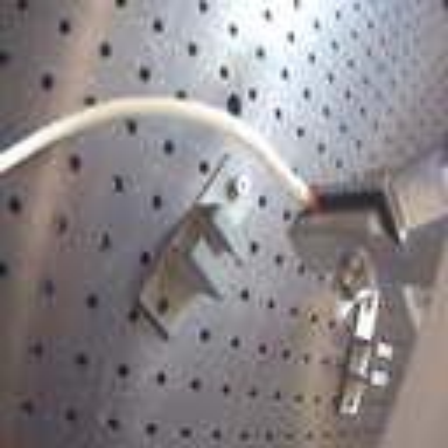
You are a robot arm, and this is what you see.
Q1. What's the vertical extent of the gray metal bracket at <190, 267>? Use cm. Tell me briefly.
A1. It stands 2.9 cm high.

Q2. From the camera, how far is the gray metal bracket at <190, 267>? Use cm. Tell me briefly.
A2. About 20.0 cm.

